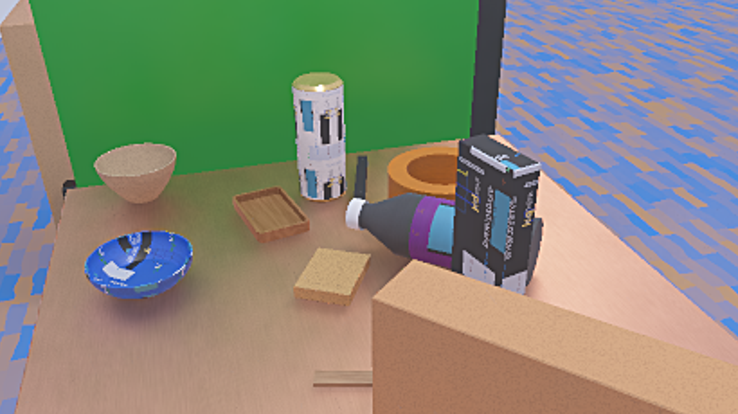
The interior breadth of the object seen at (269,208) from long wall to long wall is 2.0 inches.
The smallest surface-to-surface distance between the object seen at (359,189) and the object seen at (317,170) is 0.4 inches.
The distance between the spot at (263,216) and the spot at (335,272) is 5.8 inches.
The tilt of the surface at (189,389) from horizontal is 0°.
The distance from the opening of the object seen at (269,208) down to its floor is 0.3 inches.
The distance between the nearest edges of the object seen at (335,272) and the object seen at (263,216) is 2.1 inches.
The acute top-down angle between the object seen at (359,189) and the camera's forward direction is 2°.
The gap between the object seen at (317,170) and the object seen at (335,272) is 4.4 inches.
